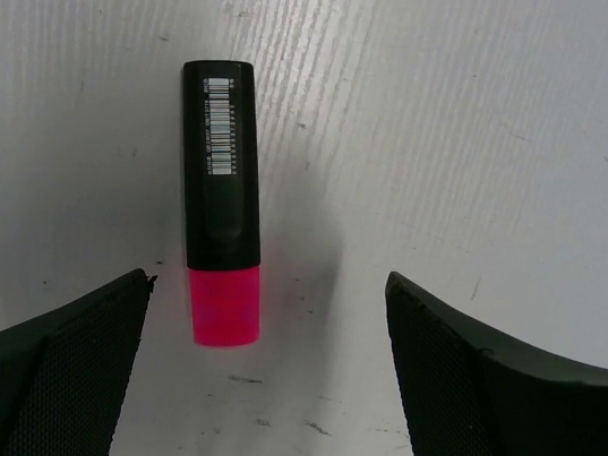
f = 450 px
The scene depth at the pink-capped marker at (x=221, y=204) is 15.5 centimetres.
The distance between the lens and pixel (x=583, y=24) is 18.0 centimetres.
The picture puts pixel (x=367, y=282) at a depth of 19.1 centimetres.
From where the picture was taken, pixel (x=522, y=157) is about 19.0 centimetres away.
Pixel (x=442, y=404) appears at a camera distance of 9.8 centimetres.
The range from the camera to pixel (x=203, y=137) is 15.1 centimetres.
